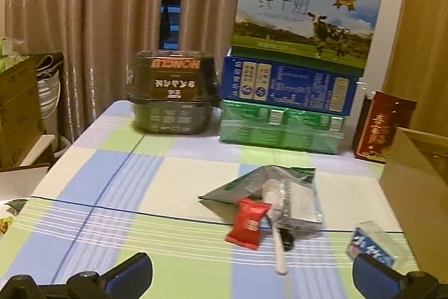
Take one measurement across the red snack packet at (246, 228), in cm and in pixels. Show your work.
Actual span ≈ 6.4 cm
Edge pixels: (241, 246), (255, 201)
Span in pixels = √((255 − 241)² + (246 − 201)²) = 47 px
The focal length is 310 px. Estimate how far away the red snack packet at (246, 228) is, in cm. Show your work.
Depth = focal length × actual span / span in pixels = 310 × 6.4 / 47 = 42.2 cm
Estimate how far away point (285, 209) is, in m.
0.412
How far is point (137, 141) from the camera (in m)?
0.604
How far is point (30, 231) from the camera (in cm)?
35.2
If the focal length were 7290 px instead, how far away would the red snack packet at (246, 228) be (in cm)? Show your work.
Depth = focal length × actual span / span in pixels = 7290 × 6.4 / 47 = 992.7 cm
